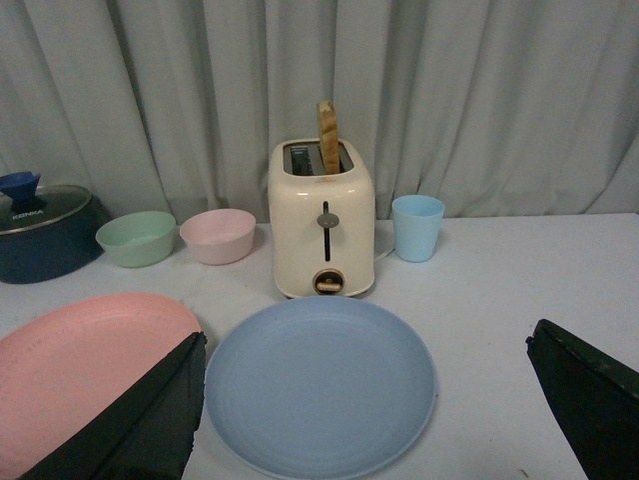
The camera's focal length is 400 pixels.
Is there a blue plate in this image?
yes
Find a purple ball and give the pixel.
No purple ball in view, so I can't say.
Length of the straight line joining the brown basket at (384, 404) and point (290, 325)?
I can't find the brown basket in this picture.
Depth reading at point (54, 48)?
around 20.9 inches
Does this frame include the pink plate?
yes
